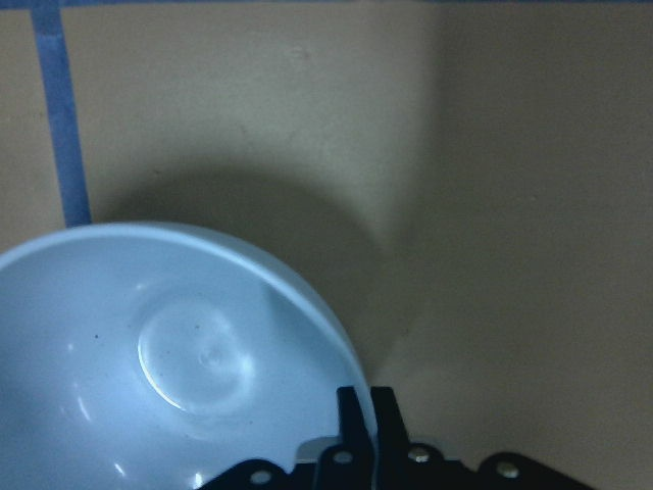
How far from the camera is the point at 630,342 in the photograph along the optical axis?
0.578ft

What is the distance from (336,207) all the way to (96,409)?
0.120 metres

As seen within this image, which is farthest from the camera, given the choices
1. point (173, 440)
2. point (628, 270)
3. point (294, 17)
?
point (173, 440)

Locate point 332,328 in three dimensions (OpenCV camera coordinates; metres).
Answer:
(0.001, 0.028, 0.160)

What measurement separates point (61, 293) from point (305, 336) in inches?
3.34

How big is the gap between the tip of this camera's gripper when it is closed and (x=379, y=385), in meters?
0.028

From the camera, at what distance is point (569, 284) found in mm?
170

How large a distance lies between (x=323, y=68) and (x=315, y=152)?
27 mm

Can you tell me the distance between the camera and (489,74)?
0.149 m

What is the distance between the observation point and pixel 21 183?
16.9 centimetres

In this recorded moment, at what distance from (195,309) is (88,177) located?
0.198 feet

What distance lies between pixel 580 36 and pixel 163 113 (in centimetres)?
13.4

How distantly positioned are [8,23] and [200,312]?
11.4 centimetres

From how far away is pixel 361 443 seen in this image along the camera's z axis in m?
0.121

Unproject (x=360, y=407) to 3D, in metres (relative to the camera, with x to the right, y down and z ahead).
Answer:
(0.009, 0.048, 0.142)

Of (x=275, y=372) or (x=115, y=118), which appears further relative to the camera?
(x=275, y=372)

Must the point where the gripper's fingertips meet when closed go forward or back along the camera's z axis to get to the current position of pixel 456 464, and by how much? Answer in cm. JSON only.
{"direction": "back", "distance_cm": 4.5}

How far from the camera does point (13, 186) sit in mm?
169

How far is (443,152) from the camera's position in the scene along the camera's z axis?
0.518 ft

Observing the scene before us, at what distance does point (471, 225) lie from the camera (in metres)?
0.165

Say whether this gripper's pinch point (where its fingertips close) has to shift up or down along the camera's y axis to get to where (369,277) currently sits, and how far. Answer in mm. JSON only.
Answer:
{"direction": "up", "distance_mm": 46}

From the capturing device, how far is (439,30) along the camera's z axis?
146 millimetres

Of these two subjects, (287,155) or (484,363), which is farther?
(484,363)

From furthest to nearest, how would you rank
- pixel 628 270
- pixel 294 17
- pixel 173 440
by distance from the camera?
pixel 173 440 > pixel 628 270 > pixel 294 17

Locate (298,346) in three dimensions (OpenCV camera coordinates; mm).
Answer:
(-11, 37, 174)

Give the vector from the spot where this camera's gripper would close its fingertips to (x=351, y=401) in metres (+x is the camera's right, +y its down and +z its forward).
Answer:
(-0.006, -0.010, -0.014)
